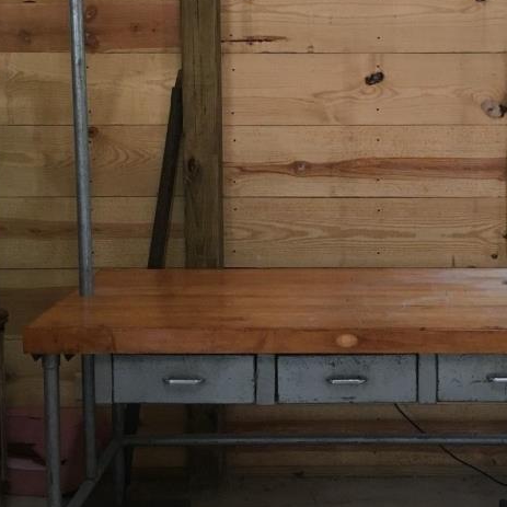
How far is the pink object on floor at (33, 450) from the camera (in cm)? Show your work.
Opposite edges: (5, 431), (108, 431)
Physical span ≈ 32.8 cm
Apparent span = 108 - 5 = 103 px
Focal length ≈ 840 px
Distance from the camera = focal length * physical span / apparent span = 840 * 32.8 / 103 = 267.5 cm
